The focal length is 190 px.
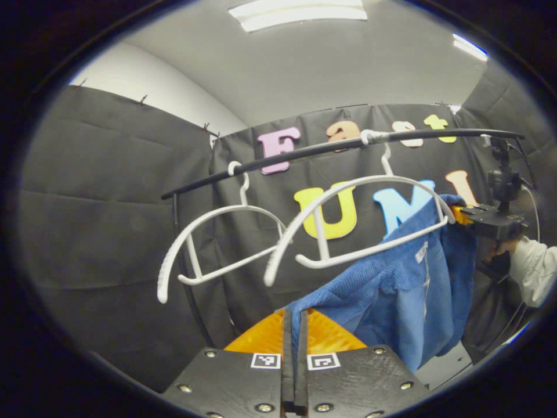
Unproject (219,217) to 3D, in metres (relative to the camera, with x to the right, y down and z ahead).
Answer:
(-0.343, 0.058, 1.031)

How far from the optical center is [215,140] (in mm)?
1257

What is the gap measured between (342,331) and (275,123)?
1.281 meters

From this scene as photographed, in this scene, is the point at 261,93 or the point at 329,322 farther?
the point at 261,93

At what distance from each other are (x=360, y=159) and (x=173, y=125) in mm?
1163

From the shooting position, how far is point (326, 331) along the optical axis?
89mm

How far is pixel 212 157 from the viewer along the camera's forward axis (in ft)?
3.985

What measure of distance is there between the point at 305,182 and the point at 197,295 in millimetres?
863

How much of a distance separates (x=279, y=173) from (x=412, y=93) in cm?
256.8

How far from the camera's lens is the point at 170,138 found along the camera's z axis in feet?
2.997

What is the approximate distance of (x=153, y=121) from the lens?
0.793 metres

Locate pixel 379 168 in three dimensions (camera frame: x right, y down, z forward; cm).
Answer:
(52.5, -24.7, 84.8)

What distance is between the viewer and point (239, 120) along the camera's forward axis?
8.296 ft

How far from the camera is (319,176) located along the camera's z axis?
0.956 m

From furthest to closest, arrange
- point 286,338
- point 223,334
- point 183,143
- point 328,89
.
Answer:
point 328,89 > point 183,143 > point 223,334 > point 286,338

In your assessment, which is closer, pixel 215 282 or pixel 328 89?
pixel 215 282

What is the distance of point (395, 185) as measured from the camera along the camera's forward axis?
0.813 m

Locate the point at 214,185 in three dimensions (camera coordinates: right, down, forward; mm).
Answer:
(-393, -164, 1093)

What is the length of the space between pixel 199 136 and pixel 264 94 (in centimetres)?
157.5

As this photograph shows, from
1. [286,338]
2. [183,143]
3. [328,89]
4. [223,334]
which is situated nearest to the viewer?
[286,338]

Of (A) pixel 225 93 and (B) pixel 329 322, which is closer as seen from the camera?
(B) pixel 329 322

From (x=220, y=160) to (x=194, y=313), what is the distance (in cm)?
105.3

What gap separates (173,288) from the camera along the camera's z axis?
675mm
